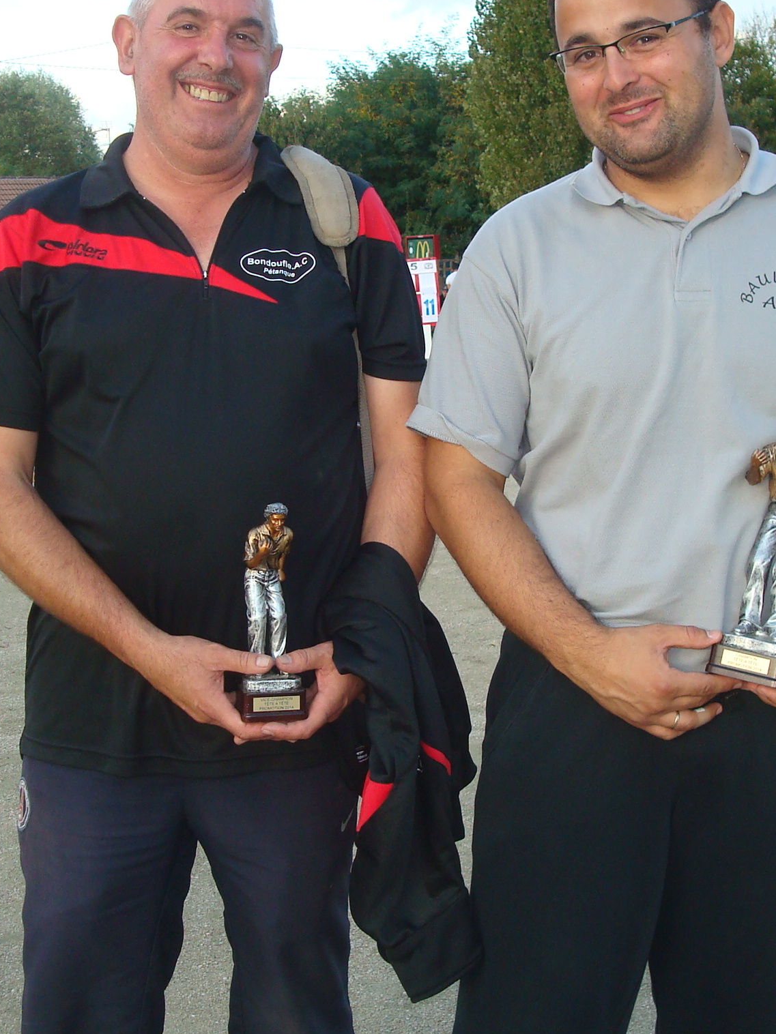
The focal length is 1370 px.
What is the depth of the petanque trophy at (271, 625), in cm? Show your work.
Opposite edges: (272, 503), (271, 721)
Physical span ≈ 33.5 cm
Span in the image = √((272 − 271)² + (721 − 503)²) = 218 px
Distance from the camera = focal length × physical span ÷ span in the image = 1370 × 33.5 ÷ 218 = 210.5 cm
